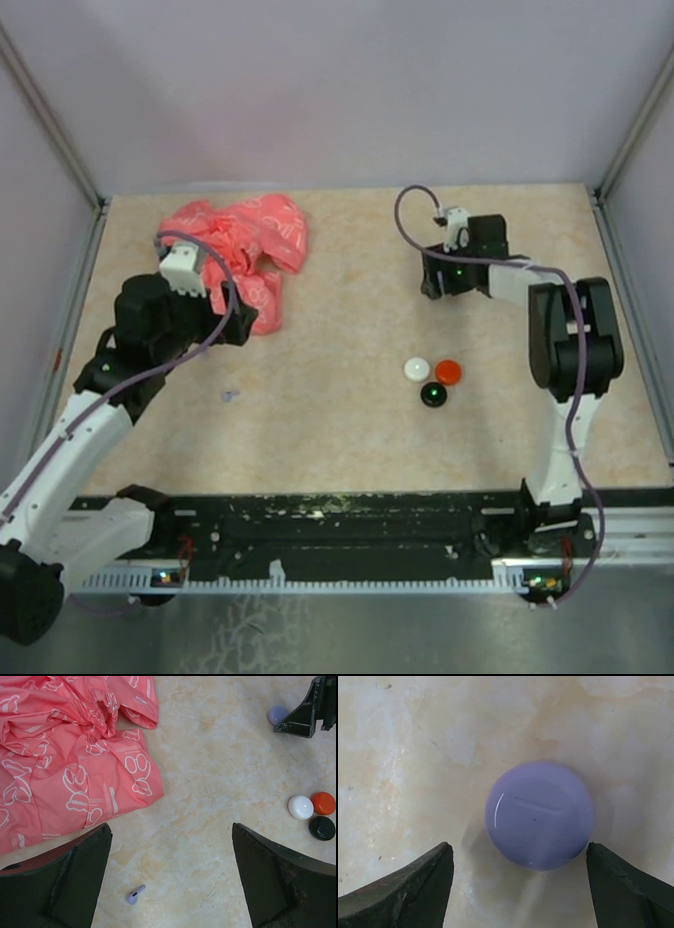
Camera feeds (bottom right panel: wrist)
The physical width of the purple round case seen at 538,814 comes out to 0.05m.
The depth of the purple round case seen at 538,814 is 0.14m.
